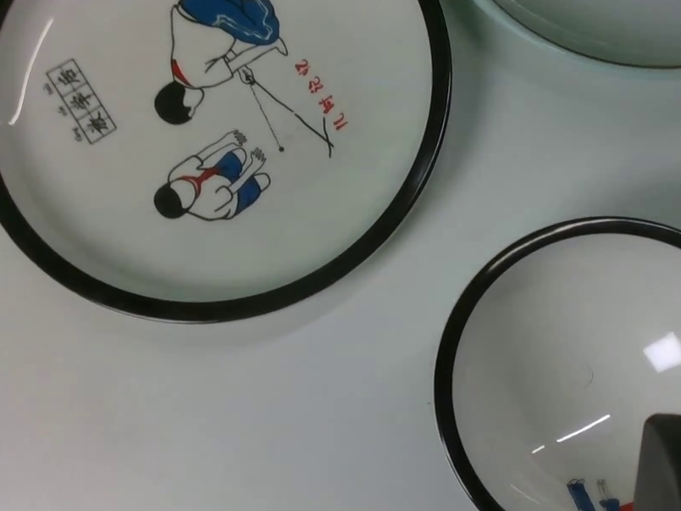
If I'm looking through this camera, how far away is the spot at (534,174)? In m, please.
0.303 m

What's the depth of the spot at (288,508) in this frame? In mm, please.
292 mm

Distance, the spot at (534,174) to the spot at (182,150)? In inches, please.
5.6 in

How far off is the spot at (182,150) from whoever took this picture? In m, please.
0.316 m

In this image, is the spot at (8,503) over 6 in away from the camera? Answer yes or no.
yes

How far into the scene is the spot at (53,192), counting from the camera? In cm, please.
31.6 cm

